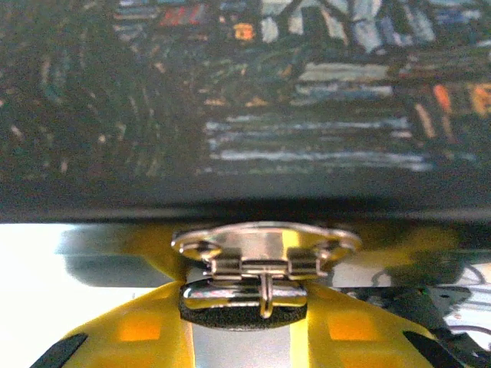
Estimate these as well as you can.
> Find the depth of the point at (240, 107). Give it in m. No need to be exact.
0.05 metres
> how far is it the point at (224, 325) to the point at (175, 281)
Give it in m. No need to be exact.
0.02 metres
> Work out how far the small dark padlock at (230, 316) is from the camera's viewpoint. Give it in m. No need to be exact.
0.08 metres
